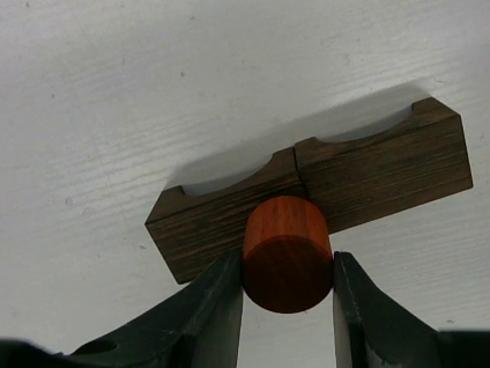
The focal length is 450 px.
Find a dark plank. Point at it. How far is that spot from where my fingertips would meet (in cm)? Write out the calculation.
Where the fingertips would meet: pixel (284, 283), depth ~ 14.8 cm
Dark plank: pixel (410, 164), depth ~ 16.4 cm
Forward = object depth - fingertip depth = 16.4 - 14.8 = 1.6 cm
Right of the fingertips ~ 4.5 cm
Down from the fingertips ~ -4.0 cm
Total distance = sqrt(forward**2 + right**2 + down**2) = sqrt(1.6**2 + 4.5**2 + (-4.0)**2) = 6.2 cm
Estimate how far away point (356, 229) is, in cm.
21.0
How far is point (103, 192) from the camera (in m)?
0.19
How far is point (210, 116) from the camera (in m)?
0.18
